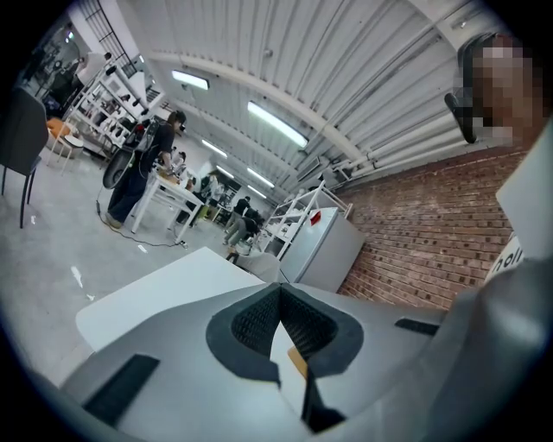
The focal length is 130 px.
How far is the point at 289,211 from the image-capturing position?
2.58 m

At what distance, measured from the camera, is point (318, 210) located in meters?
1.51

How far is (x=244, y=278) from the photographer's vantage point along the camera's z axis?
21.98 inches

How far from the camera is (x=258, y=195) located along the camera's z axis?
476.4cm

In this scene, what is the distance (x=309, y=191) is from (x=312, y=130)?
1178mm

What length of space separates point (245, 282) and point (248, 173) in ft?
15.27

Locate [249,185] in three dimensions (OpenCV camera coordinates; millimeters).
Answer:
(-1079, -1258, 4691)

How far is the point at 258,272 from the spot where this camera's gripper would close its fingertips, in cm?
126.8

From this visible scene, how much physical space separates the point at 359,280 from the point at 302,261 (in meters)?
0.66

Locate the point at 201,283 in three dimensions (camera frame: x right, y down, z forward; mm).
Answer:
(-234, 198, 341)

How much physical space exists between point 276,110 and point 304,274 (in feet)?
9.08

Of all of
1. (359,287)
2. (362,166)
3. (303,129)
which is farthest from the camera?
(303,129)

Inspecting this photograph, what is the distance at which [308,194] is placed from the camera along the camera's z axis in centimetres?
216.0

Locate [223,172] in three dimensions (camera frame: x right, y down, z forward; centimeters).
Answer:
(-209.3, -178.4, 459.4)

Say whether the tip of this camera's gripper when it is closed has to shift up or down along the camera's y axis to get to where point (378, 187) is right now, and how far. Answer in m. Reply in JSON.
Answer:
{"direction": "up", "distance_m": 0.513}

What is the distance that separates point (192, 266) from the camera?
385 mm

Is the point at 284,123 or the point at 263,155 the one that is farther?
the point at 263,155

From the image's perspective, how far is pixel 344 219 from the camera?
48.59 inches

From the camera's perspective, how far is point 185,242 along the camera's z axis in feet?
6.37

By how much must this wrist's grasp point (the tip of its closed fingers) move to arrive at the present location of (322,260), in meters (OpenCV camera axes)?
(0.414, 0.341, 1.064)

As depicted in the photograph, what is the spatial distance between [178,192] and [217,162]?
3.80m

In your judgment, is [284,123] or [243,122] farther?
[243,122]

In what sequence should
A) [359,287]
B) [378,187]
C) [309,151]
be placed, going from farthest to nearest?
[309,151], [378,187], [359,287]

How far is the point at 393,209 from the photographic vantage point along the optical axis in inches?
47.92

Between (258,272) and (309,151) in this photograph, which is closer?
(258,272)

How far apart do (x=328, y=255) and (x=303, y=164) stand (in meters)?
2.77

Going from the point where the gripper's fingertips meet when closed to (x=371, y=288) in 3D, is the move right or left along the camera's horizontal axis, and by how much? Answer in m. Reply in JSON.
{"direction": "right", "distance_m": 0.862}
